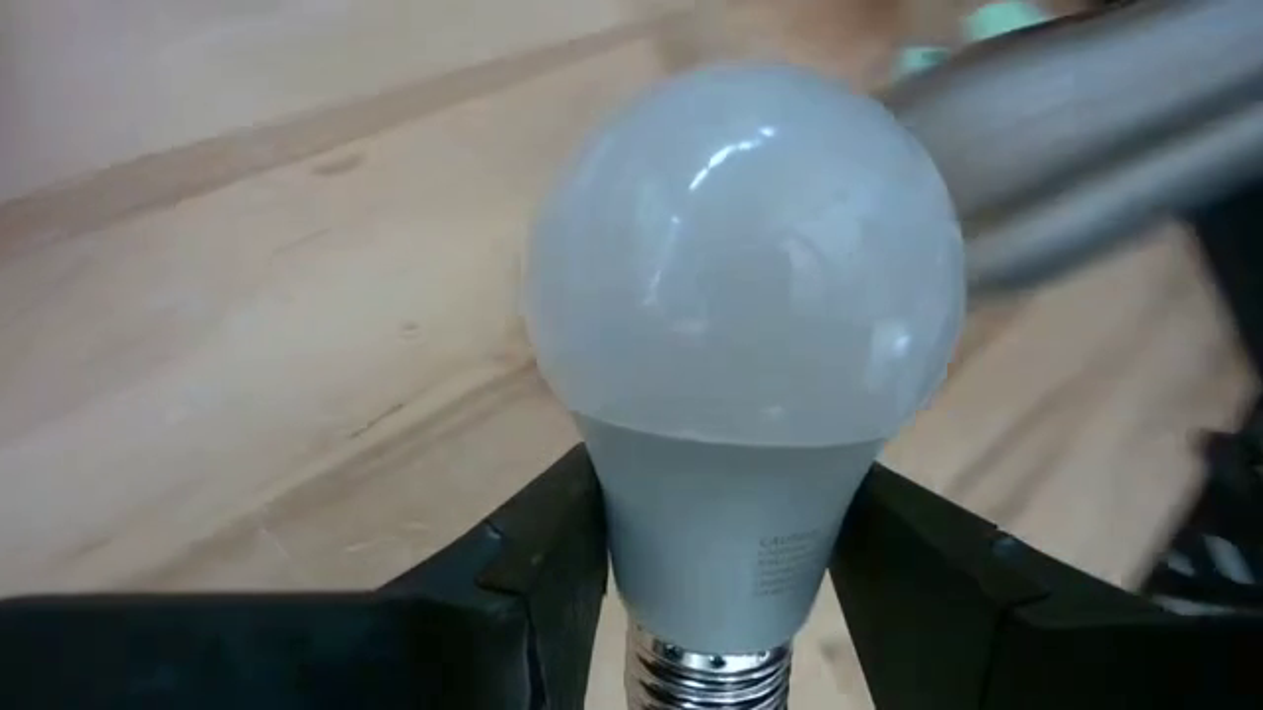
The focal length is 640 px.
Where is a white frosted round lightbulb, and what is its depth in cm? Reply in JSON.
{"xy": [741, 375], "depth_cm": 7.0}
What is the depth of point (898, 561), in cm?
7.1
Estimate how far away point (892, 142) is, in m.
0.073
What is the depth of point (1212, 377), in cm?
48.9
